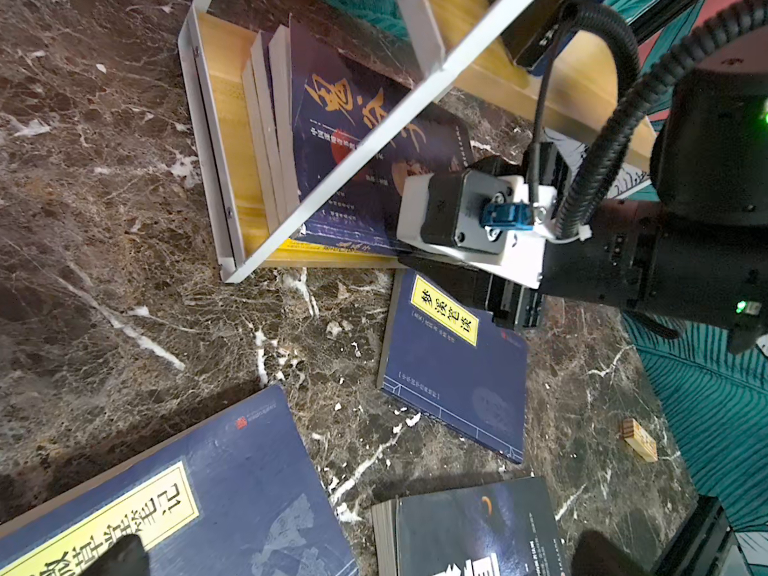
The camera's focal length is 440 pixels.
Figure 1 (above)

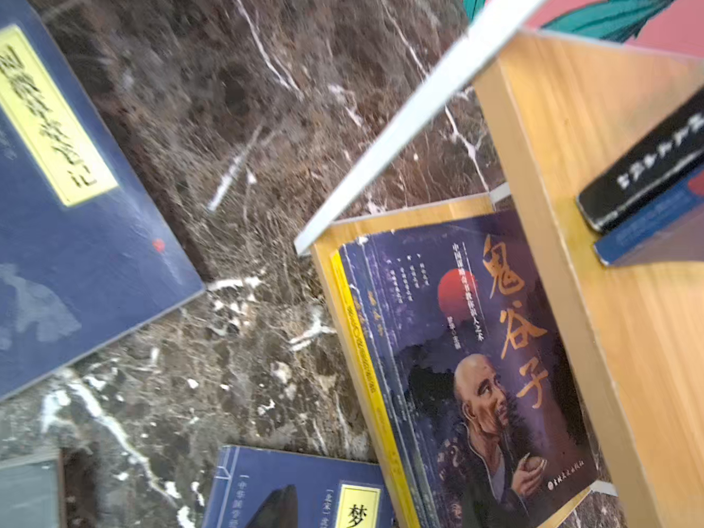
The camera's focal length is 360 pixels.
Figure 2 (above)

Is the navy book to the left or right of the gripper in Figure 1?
Left
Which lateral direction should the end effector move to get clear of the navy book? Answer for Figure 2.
Right
